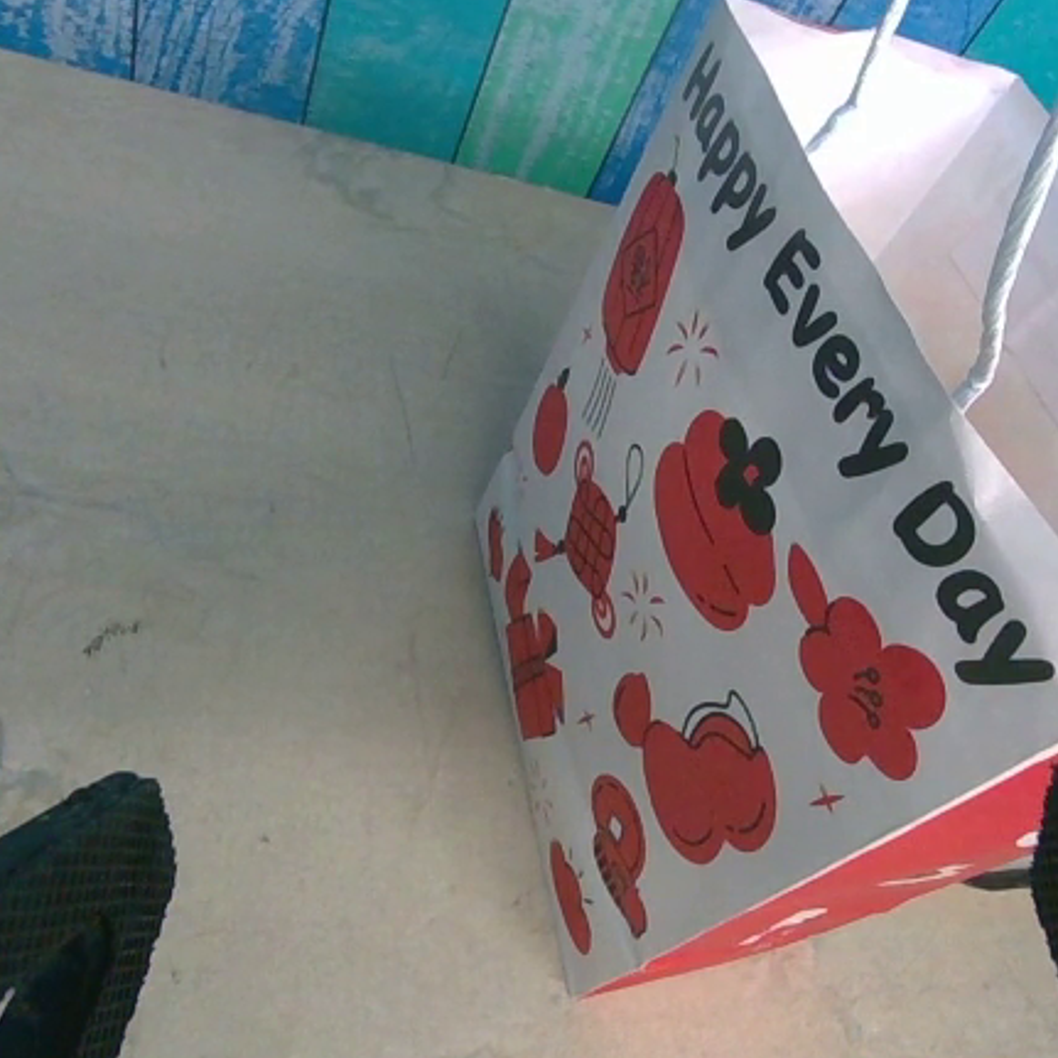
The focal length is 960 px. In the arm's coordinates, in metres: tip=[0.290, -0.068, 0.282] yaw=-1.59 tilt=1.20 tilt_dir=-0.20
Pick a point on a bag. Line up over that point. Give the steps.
Bag: pixel (818, 619)
Going straight down, the gripper lands: below the image
Offset right in the image ≈ 0.083 m
Offset up in the image ≈ 0.082 m
Image right, in the arm's axes = (cos(yaw), sin(yaw)) = (cos(-1.59), sin(-1.59)) = (-0.019, -1.000)
Image up, in the arm's axes = (-sin(yaw), cos(yaw)) = (1.000, -0.019)
Move = offset right × image right + offset up × image up = 0.083 × (-0.019, -1.000) + 0.082 × (1.000, -0.019) = (0.080, -0.085) m
Target = tip + move = (0.290, -0.068) + (0.080, -0.085) = (0.370, -0.153) m
Length of the move = √(0.080² + (-0.085)²) = 0.117 m
Already lined up (within 0.02 m)? 0.117 ≥ 0.02, so no
